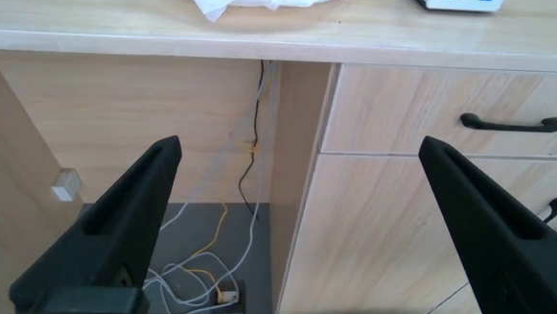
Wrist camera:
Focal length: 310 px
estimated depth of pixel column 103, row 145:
1068 millimetres
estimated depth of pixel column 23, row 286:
68 millimetres
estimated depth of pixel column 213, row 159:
1137 millimetres
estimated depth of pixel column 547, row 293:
70 millimetres
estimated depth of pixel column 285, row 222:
722 millimetres
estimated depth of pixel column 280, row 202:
854 millimetres
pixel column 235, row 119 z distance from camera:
1005 millimetres
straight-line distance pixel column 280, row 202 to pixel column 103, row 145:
643 millimetres
